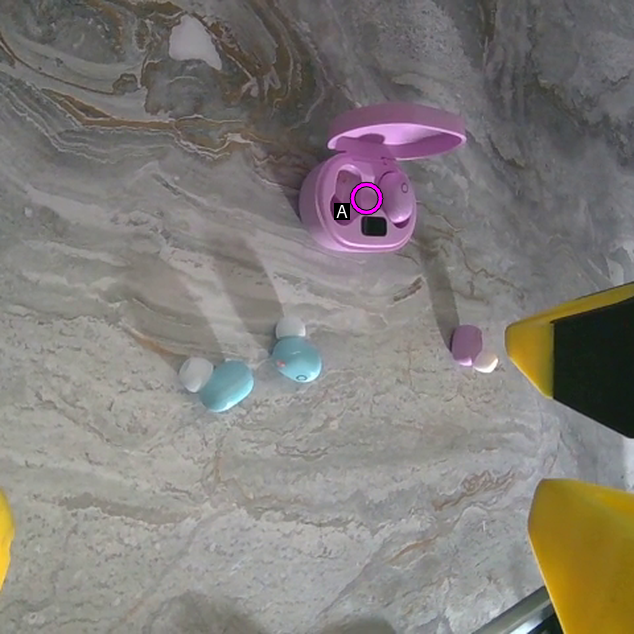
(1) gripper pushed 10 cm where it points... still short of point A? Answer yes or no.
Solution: yes
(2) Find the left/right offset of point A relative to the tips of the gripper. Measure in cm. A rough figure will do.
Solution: 4 right
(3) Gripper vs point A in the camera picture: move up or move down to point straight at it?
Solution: up
